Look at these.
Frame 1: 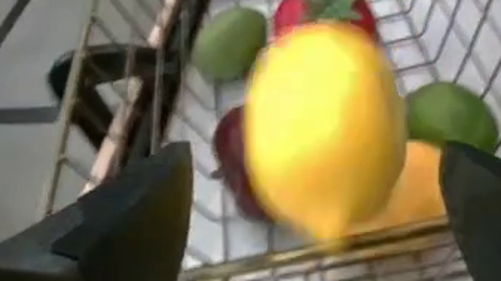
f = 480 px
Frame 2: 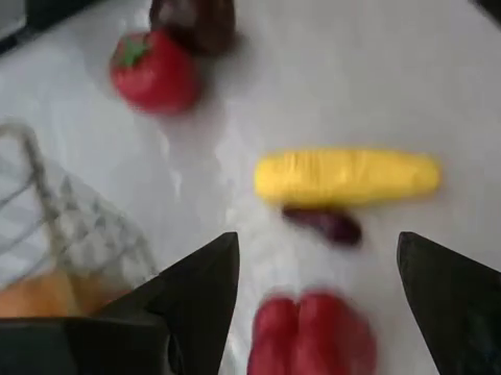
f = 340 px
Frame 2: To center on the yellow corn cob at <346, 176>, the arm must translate right.
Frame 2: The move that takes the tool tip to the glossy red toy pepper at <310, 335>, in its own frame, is 0 mm to the left, 50 mm down and 16 mm forward.
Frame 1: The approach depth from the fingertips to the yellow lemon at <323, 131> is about 25 mm.
